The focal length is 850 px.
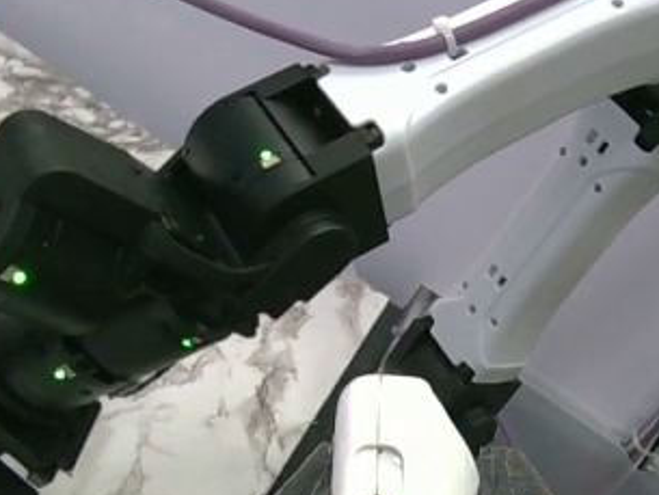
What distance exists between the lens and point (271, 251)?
35.0 centimetres

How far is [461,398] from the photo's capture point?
543 mm

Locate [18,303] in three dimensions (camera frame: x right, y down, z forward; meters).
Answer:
(-0.109, 0.021, 0.317)

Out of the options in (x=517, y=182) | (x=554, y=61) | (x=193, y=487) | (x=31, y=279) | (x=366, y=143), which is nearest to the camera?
(x=31, y=279)

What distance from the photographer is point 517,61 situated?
36.9cm

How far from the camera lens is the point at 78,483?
524 millimetres

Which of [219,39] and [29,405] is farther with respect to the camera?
[219,39]

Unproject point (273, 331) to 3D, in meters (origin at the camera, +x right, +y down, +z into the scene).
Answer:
(-0.047, 0.073, 0.741)

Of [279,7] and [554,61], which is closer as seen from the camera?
[554,61]

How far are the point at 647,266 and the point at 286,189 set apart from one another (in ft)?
1.932

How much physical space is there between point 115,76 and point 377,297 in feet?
1.136

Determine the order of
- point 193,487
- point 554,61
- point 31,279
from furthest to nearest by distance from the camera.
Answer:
1. point 193,487
2. point 554,61
3. point 31,279

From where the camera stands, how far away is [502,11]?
38.0 centimetres

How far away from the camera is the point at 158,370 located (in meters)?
0.385

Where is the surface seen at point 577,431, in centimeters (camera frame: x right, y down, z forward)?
(26.0, 19.2, 85.2)

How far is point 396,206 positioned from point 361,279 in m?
0.513

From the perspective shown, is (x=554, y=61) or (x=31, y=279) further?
(x=554, y=61)

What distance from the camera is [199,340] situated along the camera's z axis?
14.42 inches

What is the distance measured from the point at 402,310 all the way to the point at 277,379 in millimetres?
228

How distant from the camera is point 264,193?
343mm

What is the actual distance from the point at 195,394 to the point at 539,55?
14.78 inches

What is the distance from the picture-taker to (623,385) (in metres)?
0.880

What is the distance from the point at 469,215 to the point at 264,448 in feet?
1.187
